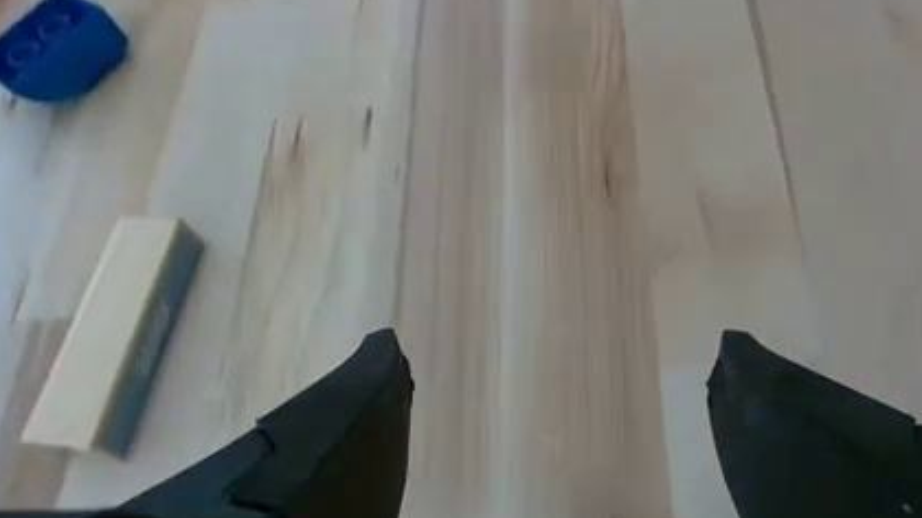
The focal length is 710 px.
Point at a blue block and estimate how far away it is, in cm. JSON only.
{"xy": [49, 47], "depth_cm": 28.0}
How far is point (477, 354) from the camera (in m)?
0.204
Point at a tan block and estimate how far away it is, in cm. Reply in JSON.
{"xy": [115, 334], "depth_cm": 21.2}
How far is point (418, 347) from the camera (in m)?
0.209
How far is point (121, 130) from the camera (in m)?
0.276
